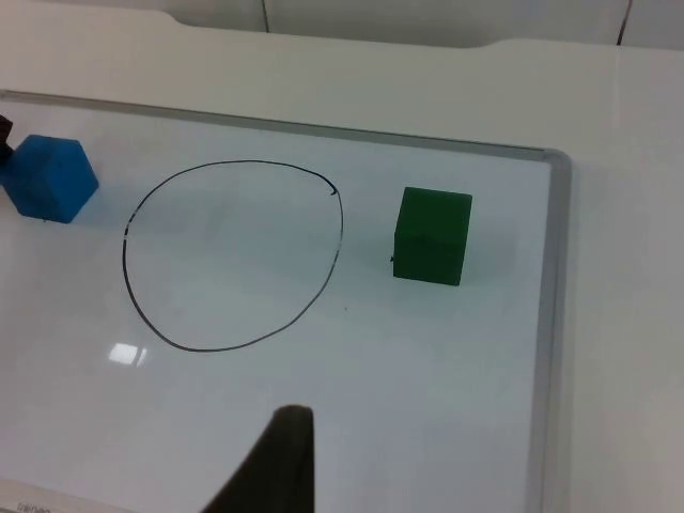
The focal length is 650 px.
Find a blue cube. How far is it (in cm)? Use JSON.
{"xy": [48, 179], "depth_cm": 51.5}
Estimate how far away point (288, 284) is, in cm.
48.6
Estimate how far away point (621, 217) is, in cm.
51.5
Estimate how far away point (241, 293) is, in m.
0.484
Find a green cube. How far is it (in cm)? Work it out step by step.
Location: (431, 234)
Edges: (424, 280), (437, 191)
Size in pixels = √((437 - 424)² + (280 - 191)²) = 90 px
Real size ≈ 6.5 cm
Distance from the camera = focal length · real size / size in pixels = 650 · 6.5 / 90 = 46.9 cm
